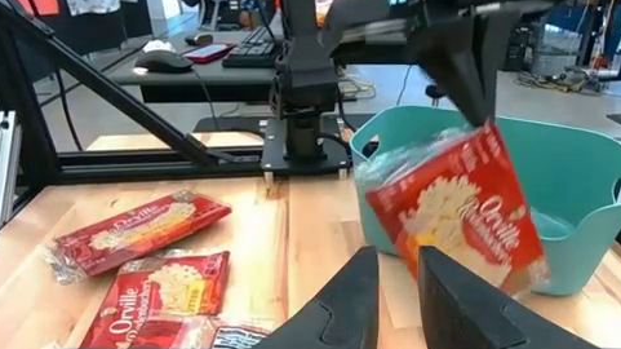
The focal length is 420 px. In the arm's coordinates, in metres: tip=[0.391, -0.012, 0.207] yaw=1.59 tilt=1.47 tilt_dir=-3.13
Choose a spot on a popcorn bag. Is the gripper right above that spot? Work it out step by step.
Popcorn bag: pixel (123, 238)
Where the gripper would land: below the image
Offset right in the image: about -0.258 m
Offset up in the image: about 0.284 m
Image right, in the arm's axes = (cos(yaw), sin(yaw)) = (cos(1.59), sin(1.59)) = (-0.019, 1.000)
Image up, in the arm's axes = (-sin(yaw), cos(yaw)) = (-1.000, -0.019)
Move = offset right * image right + offset up * image up = -0.258 * (-0.019, 1.000) + 0.284 * (-1.000, -0.019) = (-0.279, -0.263) m
Goal = tip + move = (0.391, -0.012) + (-0.279, -0.263) = (0.112, -0.275) m
Length of the move = sqrt((-0.279)^2 + (-0.263)^2) = 0.383 m
Lined up (within 0.02 m)? 0.383 >= 0.02, so no
